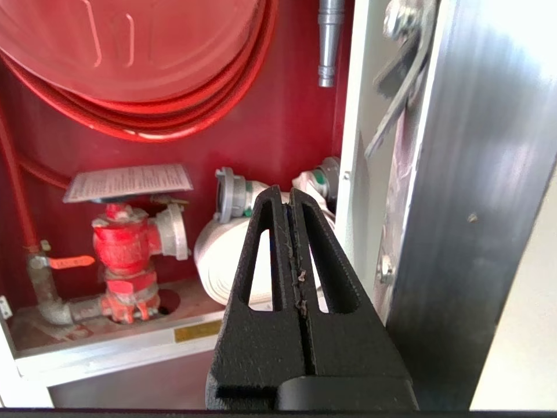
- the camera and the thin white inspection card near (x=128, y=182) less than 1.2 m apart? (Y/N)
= Y
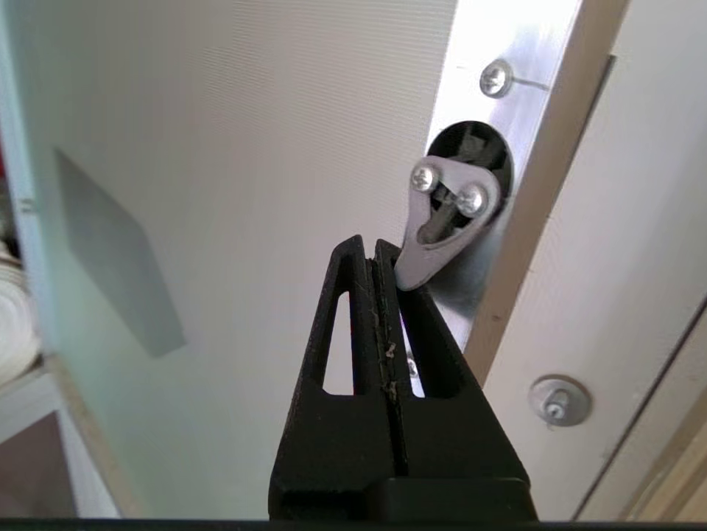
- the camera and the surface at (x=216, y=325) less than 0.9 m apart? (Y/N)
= Y
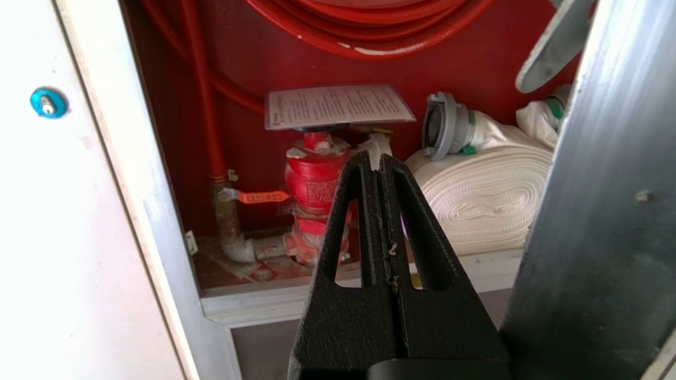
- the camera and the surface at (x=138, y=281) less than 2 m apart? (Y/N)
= Y
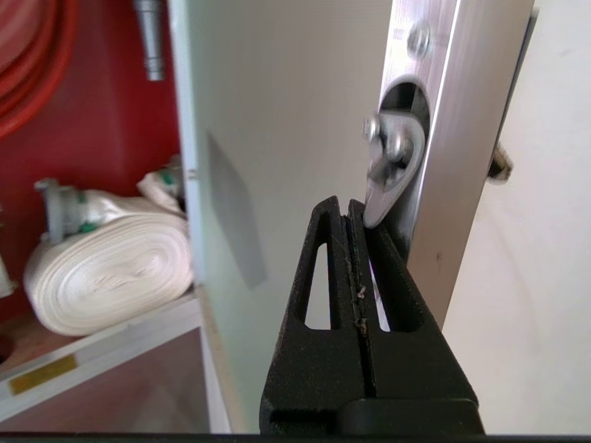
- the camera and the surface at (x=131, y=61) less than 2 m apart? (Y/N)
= Y
